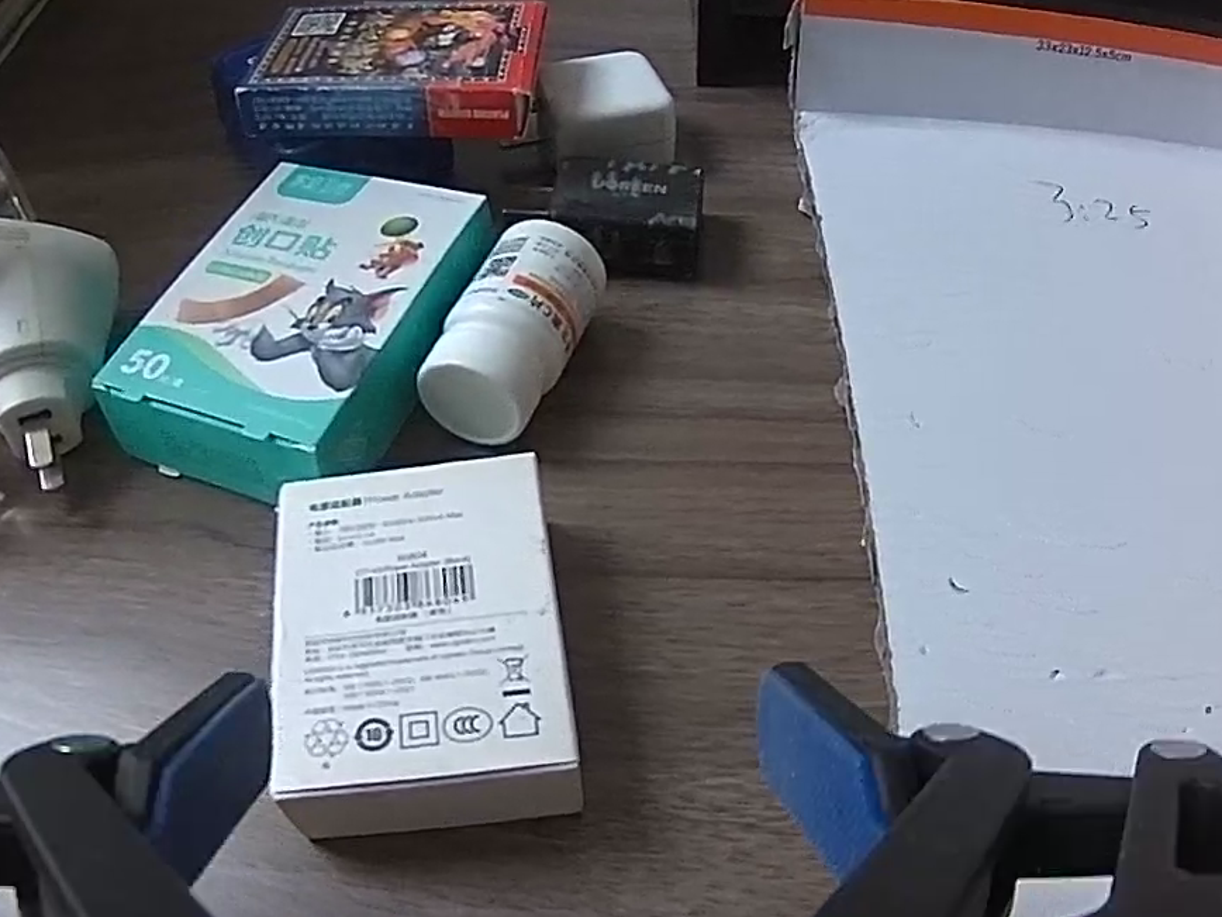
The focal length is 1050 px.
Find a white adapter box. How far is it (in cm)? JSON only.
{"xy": [424, 640], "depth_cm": 20.2}
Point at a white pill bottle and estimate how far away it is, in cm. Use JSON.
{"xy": [515, 350], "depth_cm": 25.1}
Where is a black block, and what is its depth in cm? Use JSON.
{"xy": [634, 216], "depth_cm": 29.3}
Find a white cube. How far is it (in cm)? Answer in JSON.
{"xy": [607, 109], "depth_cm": 32.2}
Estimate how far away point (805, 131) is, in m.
0.348
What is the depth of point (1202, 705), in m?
0.198
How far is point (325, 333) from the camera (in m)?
0.255
